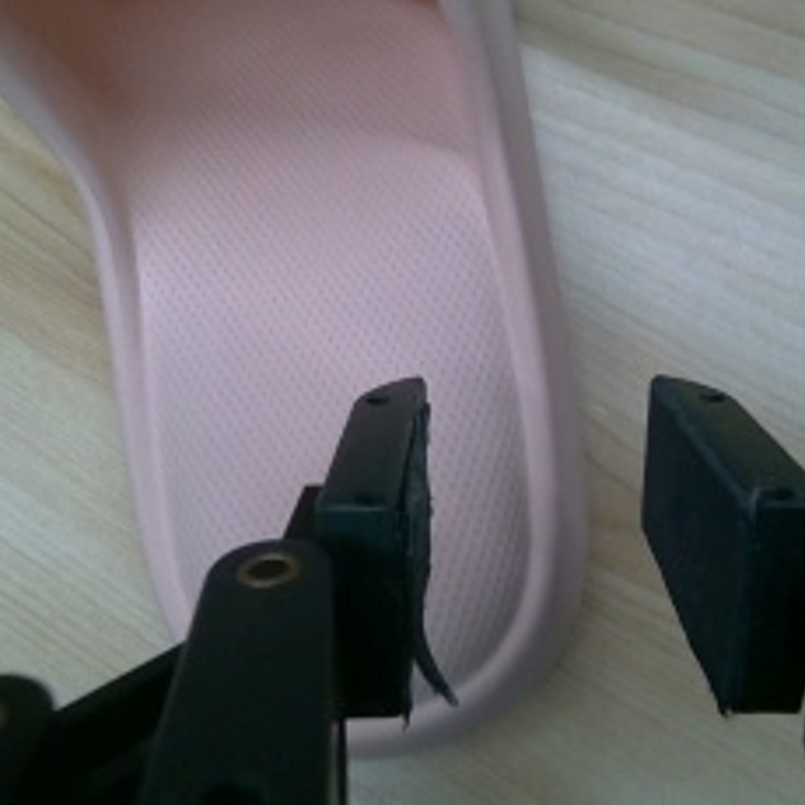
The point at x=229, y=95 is 23mm above the table.
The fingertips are 54mm off the table.
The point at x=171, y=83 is 22mm above the table.
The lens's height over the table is 166mm.
